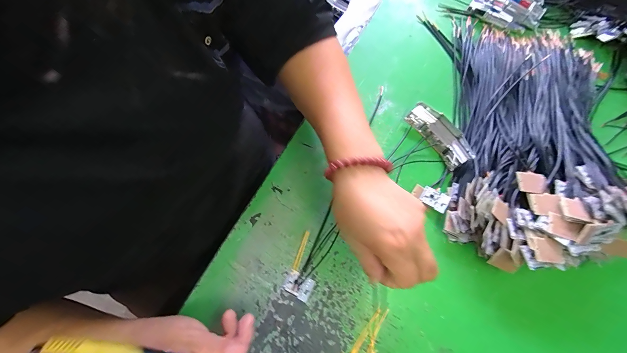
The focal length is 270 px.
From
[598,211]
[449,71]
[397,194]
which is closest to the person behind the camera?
[397,194]

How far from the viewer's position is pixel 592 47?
1.455 ft

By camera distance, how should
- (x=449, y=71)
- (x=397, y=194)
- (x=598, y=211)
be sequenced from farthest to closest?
1. (x=449, y=71)
2. (x=598, y=211)
3. (x=397, y=194)

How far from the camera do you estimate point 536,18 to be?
1.454 ft

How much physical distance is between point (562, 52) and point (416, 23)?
236 mm

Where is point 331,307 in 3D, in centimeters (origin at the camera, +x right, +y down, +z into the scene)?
(2.0, 14.8, 30.2)

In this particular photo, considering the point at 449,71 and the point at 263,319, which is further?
the point at 449,71

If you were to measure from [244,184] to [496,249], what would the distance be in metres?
0.322

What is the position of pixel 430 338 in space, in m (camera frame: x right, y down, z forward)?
(0.130, 0.180, 0.298)

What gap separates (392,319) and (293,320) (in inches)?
4.35

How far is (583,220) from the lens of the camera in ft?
0.921

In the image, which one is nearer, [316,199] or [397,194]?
[397,194]

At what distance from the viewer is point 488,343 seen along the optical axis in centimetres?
30.2

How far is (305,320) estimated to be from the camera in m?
0.297

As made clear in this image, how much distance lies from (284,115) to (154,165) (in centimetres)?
35.0

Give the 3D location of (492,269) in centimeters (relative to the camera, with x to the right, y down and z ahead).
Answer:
(21.8, 11.2, 32.6)

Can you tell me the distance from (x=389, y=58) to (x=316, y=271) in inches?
13.52

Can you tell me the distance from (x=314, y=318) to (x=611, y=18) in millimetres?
643

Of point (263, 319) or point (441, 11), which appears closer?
point (263, 319)

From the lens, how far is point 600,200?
0.931 ft

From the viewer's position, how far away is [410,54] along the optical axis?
1.423 ft

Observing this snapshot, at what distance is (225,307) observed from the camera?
0.977 feet

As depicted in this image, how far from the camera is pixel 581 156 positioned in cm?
33.1
